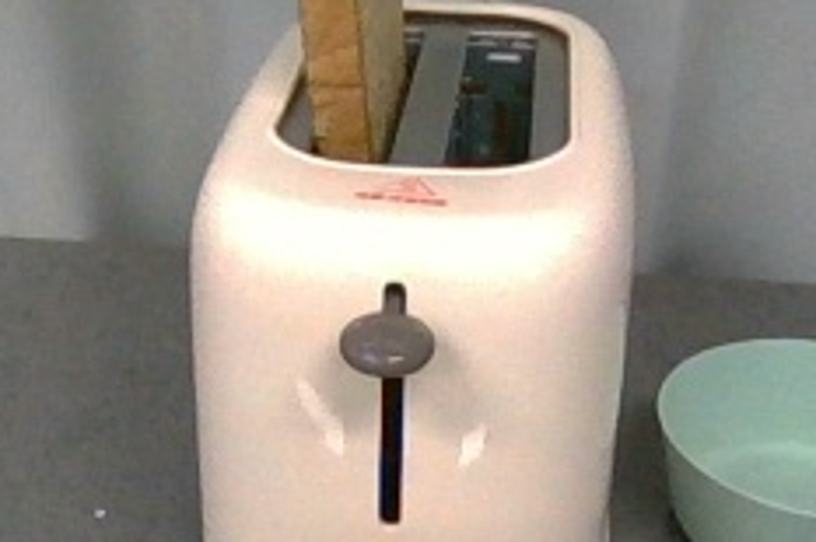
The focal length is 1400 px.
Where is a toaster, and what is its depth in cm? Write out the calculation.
Location: (415, 312)
Edges: (194, 337), (625, 337)
Apparent size = 625 - 194 = 431 px
Physical size: about 12.1 cm
Depth = focal length * physical size / apparent size = 1400 * 12.1 / 431 = 39.3 cm
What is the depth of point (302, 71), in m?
0.453
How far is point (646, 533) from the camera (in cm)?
52.4
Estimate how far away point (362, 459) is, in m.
0.391
